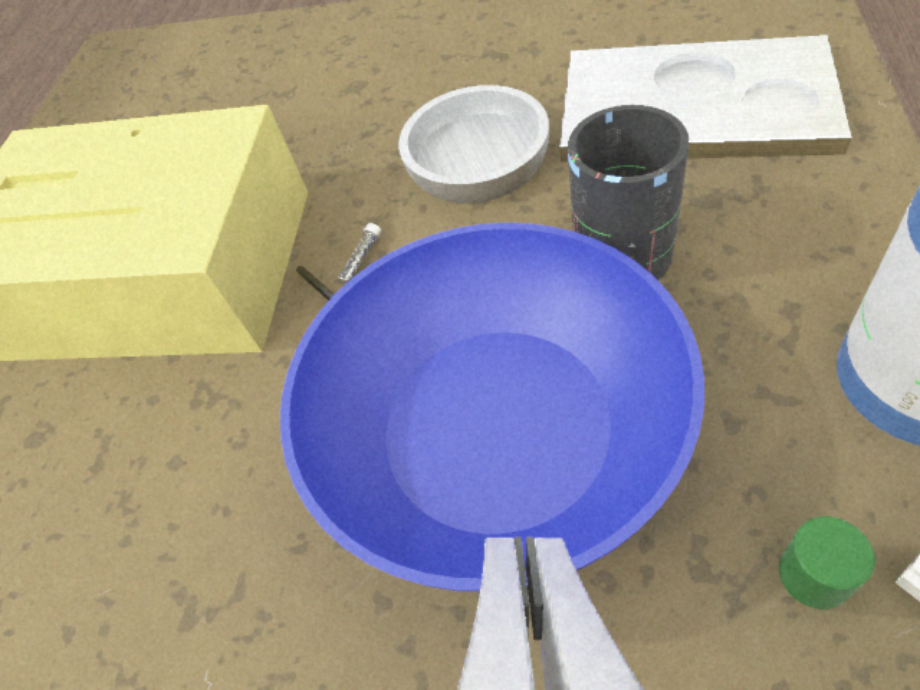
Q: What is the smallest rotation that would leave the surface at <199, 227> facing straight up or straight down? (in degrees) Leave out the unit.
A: 0
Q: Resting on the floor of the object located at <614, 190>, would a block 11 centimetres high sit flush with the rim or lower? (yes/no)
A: no
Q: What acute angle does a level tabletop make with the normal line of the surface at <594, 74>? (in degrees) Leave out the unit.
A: 90
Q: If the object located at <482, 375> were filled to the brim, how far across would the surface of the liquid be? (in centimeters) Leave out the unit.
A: 14
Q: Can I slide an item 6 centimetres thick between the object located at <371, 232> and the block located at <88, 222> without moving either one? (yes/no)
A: no
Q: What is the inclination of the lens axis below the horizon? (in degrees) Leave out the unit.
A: 54
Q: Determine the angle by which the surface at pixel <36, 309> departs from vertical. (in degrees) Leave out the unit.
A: 0
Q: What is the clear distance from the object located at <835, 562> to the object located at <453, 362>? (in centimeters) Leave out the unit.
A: 4
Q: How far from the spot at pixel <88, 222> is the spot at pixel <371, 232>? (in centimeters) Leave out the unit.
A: 13
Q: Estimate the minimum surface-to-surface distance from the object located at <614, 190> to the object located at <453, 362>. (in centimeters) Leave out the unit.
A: 1
